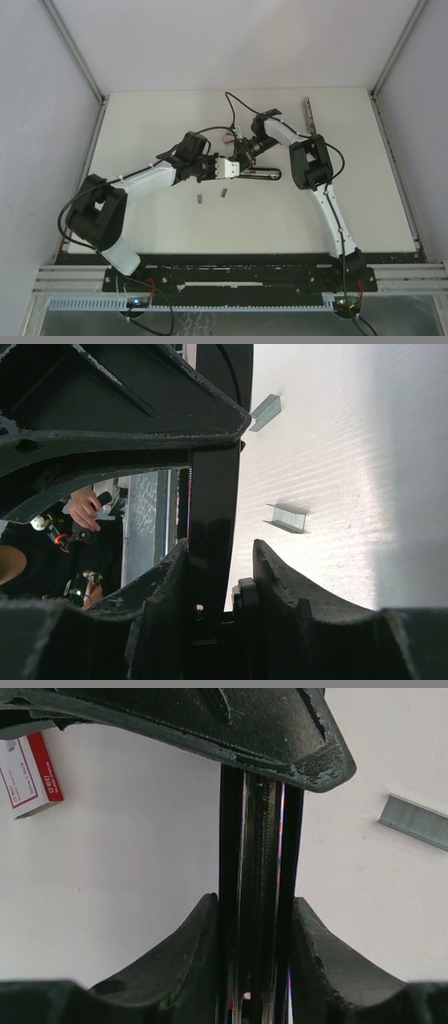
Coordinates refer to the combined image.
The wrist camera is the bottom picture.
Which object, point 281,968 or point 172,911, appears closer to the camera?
point 281,968

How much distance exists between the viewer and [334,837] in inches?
7.65

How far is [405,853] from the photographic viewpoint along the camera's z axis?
0.591ft

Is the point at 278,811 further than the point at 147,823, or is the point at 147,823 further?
the point at 147,823

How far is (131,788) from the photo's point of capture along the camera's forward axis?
24.5cm

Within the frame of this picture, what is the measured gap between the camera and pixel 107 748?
0.247 m

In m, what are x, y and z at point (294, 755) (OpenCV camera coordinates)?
(0.018, -0.025, 0.107)

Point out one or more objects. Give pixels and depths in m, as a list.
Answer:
- small red-and-white box (29,773): 0.263 m

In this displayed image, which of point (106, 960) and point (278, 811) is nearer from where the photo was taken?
point (278, 811)

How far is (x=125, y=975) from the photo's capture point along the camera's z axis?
3.28 inches

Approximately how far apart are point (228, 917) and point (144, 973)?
48mm

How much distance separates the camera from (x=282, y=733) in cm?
10.6

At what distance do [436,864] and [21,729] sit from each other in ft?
0.553

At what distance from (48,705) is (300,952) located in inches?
3.20

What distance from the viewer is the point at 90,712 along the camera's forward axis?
10.3 cm

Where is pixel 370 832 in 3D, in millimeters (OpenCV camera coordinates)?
(65, -11, 186)

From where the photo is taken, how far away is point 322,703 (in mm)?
105

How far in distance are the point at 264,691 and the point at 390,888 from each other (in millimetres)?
119
